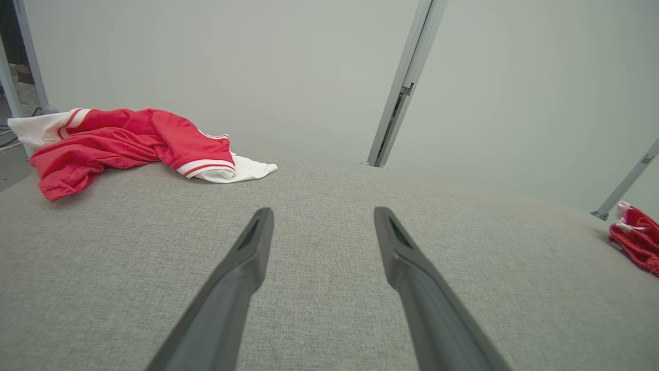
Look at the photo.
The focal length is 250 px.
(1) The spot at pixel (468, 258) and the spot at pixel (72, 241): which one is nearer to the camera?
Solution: the spot at pixel (72, 241)
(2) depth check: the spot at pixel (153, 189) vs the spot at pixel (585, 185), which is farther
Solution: the spot at pixel (585, 185)
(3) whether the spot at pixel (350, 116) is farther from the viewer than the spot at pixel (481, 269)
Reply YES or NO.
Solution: YES
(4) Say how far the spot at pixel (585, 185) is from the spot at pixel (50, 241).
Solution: 1.450 meters
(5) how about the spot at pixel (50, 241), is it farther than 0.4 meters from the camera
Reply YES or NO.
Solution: NO
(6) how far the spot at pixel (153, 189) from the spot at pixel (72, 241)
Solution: 0.091 meters
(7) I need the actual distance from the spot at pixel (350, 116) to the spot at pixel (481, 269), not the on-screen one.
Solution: 0.605 meters
